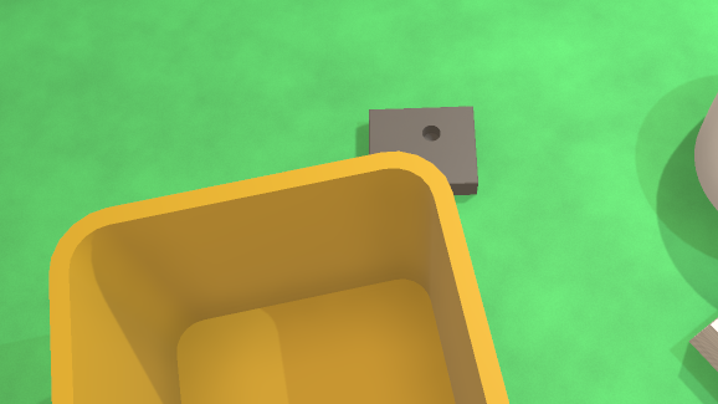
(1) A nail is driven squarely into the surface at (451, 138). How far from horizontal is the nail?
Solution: 90 deg.
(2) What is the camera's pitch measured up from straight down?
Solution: 26 deg.
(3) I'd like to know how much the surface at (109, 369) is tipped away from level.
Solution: 90 deg.
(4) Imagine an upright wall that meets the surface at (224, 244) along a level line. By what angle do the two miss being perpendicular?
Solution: 90 deg.
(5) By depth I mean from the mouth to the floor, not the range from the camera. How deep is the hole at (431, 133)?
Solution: 9 mm.
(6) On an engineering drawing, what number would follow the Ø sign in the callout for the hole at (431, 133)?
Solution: 11 mm.
